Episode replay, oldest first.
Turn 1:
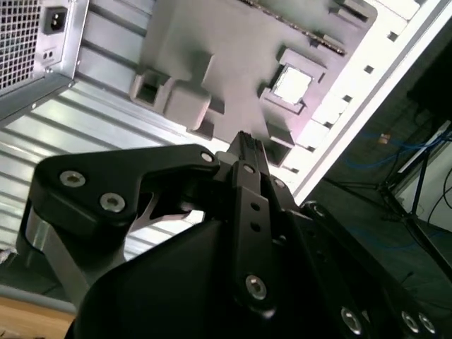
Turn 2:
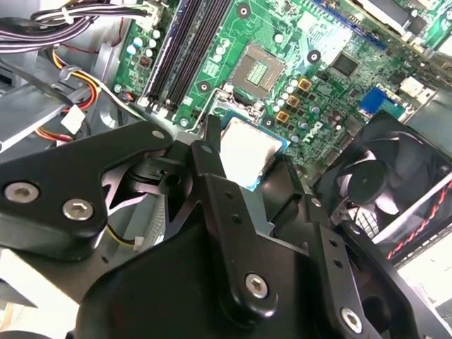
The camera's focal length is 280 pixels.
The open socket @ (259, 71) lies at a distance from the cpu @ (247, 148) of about 14 cm.
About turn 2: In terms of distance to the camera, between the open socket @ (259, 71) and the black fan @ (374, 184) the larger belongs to the open socket.
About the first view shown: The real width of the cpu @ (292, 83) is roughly 4 cm.
